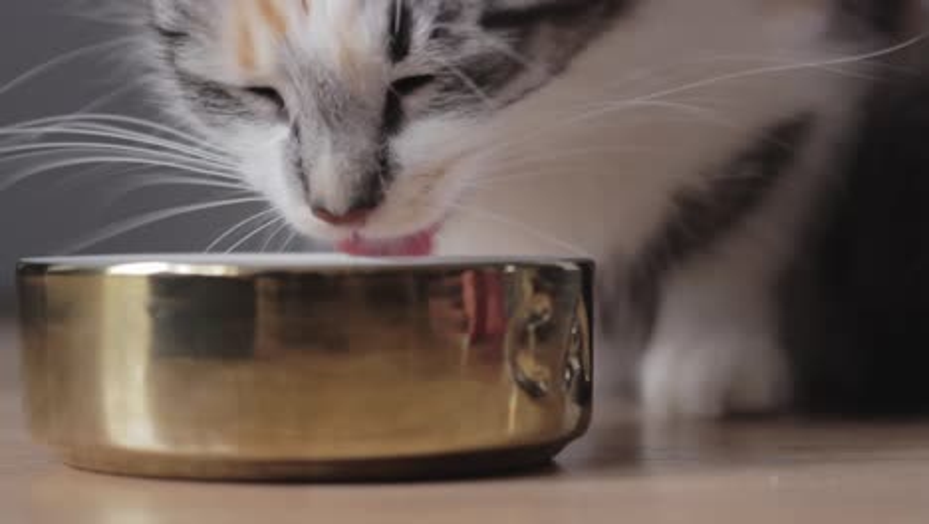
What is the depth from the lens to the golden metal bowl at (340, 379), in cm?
54.0
